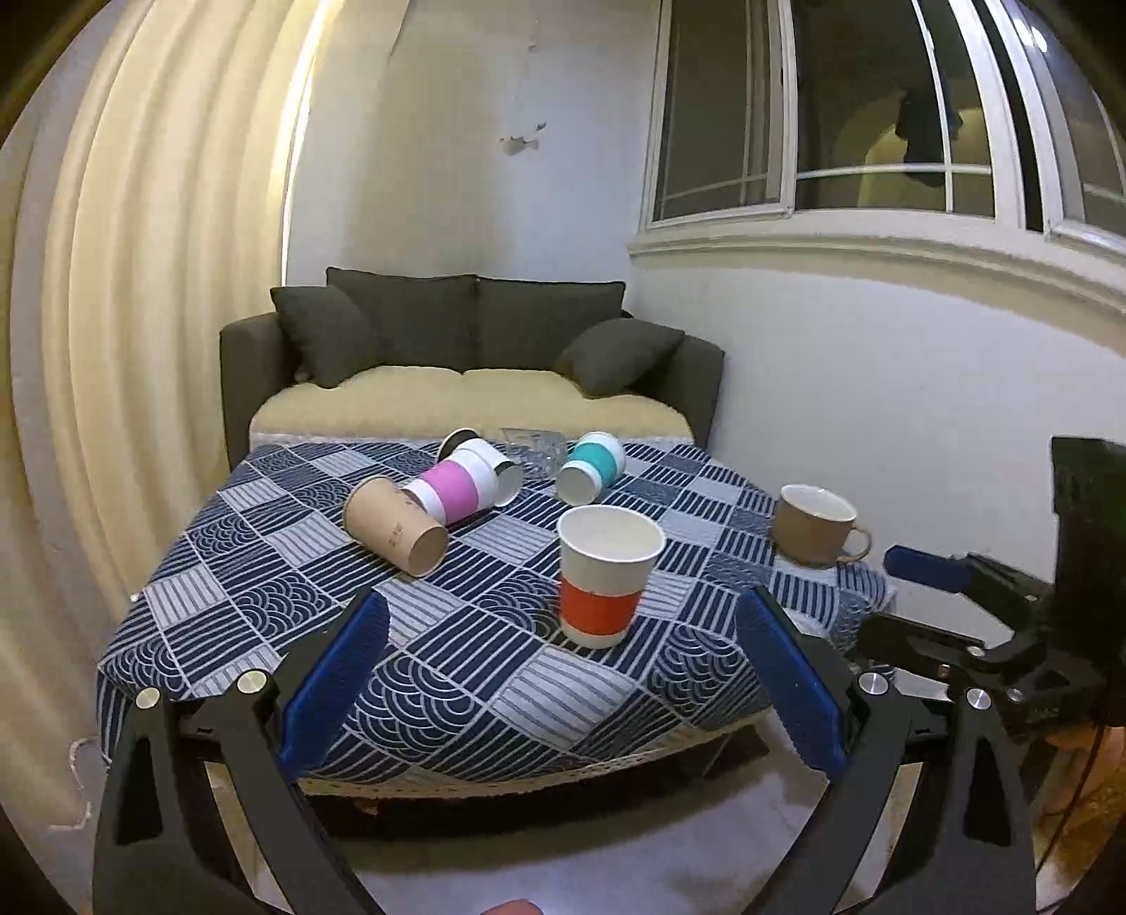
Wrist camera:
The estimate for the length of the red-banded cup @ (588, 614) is 4 in.
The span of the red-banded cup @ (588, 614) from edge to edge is 2 in.
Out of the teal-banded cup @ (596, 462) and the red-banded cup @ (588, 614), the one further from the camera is the teal-banded cup.
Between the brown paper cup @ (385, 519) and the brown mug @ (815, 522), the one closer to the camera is the brown paper cup.
